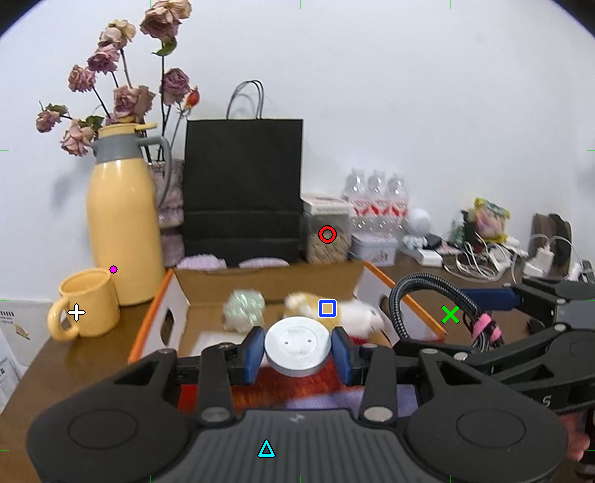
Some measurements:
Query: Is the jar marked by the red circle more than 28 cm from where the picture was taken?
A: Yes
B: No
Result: A: Yes
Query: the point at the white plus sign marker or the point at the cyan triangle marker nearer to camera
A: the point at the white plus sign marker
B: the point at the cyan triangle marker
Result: B: the point at the cyan triangle marker
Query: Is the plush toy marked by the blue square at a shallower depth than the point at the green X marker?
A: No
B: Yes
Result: B: Yes
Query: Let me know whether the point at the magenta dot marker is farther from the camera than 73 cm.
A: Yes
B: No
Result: B: No
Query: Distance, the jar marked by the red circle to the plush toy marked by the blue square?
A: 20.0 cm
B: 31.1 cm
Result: B: 31.1 cm
